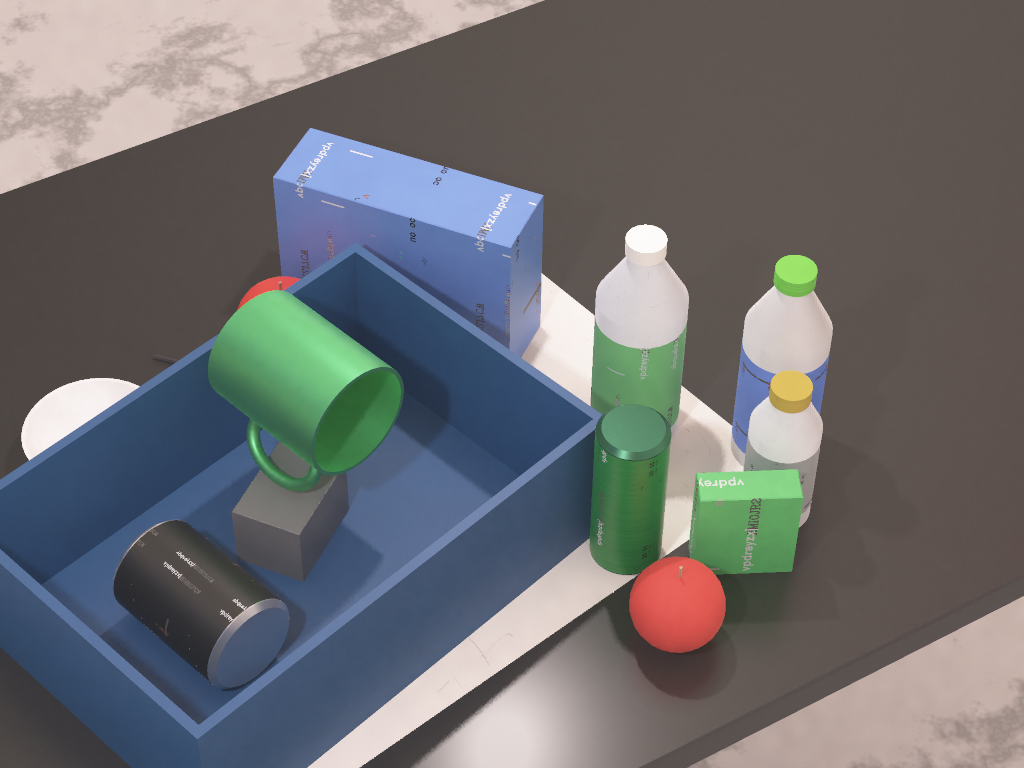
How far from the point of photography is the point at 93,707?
153.6cm

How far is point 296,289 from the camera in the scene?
1696mm

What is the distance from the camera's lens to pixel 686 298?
1.67m

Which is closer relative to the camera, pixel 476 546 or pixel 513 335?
pixel 476 546

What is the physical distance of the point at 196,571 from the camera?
1.57 metres

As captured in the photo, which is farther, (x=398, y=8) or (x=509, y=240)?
(x=398, y=8)

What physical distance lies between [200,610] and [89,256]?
454 millimetres

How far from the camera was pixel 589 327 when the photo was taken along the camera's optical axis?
72.47 inches

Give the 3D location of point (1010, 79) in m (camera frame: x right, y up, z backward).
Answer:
(0.452, 0.276, -2.064)

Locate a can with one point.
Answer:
[629, 488]

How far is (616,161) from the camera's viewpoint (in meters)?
1.98

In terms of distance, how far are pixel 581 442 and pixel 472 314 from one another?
0.687ft

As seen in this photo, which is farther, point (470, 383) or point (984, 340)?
point (984, 340)

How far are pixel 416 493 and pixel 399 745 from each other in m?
0.23

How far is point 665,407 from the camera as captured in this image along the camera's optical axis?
1720 mm

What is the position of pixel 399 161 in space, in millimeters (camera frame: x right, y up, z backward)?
(-87, 172, -1763)

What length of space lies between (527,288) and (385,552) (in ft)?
0.80

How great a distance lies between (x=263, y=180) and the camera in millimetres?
1961
